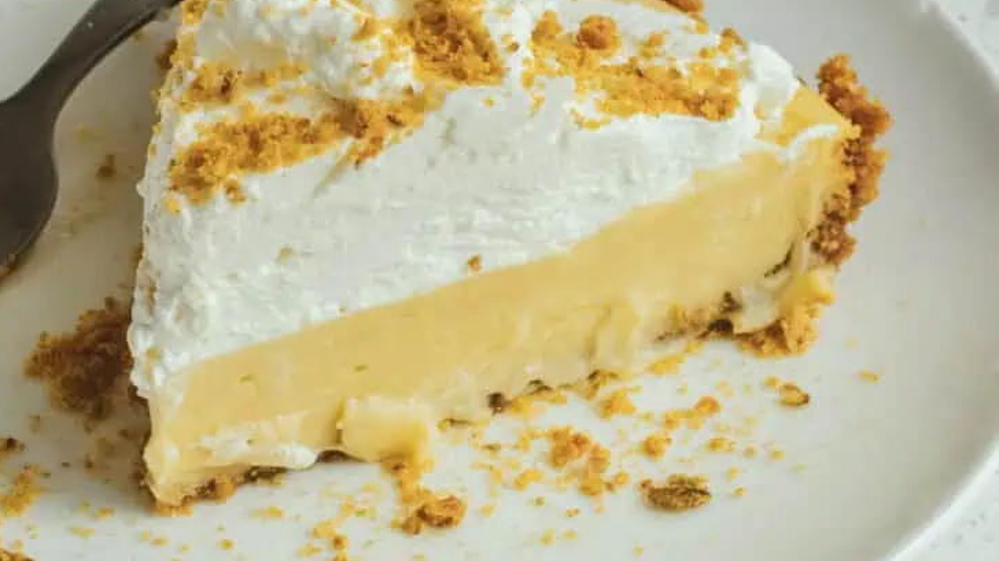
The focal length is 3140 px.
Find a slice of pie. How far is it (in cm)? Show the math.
Pixel: (456, 188)
Endpoints: (147, 227), (883, 125)
Apparent size = sqrt((883 - 147)^2 + (227 - 125)^2) = 743 px
Actual size: about 10.4 cm
Depth = focal length * actual size / apparent size = 3140 * 10.4 / 743 = 44.0 cm
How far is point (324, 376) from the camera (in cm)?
43.5
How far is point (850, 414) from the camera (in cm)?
42.8
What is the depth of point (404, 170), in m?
0.431
